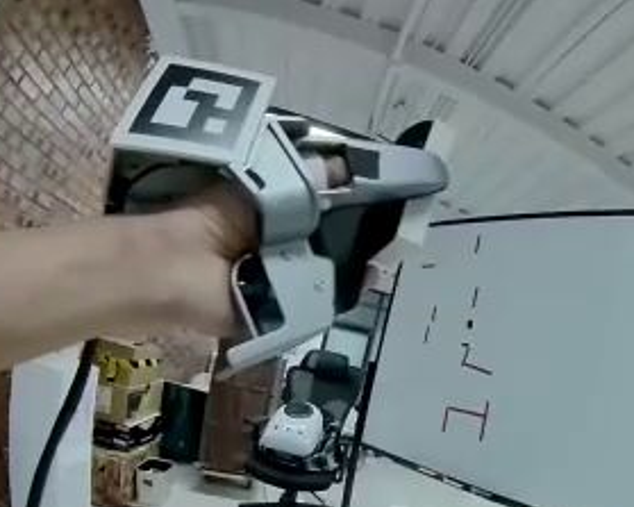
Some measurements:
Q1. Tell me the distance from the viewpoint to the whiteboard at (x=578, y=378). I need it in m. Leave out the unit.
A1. 0.653

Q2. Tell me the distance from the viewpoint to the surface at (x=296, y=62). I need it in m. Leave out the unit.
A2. 2.591

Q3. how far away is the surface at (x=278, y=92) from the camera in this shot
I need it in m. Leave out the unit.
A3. 2.979

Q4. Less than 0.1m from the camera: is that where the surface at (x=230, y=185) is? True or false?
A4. False.

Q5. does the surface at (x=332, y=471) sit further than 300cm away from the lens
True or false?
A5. False.

